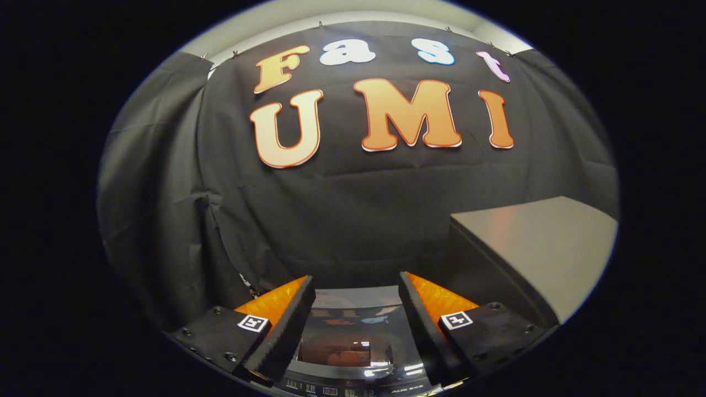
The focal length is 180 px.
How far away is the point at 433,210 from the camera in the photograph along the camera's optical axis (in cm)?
62.2

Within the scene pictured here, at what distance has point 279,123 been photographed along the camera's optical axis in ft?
1.911

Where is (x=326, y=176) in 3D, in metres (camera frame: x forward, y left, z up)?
(0.620, 0.113, 0.098)

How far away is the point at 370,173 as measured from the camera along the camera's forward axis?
0.608 m

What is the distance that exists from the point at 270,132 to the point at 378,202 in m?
0.526

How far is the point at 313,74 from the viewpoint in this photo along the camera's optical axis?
1.717 ft

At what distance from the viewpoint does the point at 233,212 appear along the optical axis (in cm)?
64.0

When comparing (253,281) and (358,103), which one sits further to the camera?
(253,281)

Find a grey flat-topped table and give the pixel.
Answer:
(538,243)

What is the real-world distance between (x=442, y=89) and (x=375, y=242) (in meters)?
0.762

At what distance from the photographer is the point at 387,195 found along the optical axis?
2.036 feet

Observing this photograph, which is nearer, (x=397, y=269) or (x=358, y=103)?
(x=358, y=103)

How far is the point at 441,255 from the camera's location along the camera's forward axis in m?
0.659

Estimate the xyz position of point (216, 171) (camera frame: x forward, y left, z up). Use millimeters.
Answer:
(589, 628, 151)

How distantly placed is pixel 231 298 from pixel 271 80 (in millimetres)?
1192

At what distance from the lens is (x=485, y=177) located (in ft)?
1.904

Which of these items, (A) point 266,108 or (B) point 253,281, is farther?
(B) point 253,281

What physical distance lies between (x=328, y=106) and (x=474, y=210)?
2.399 ft
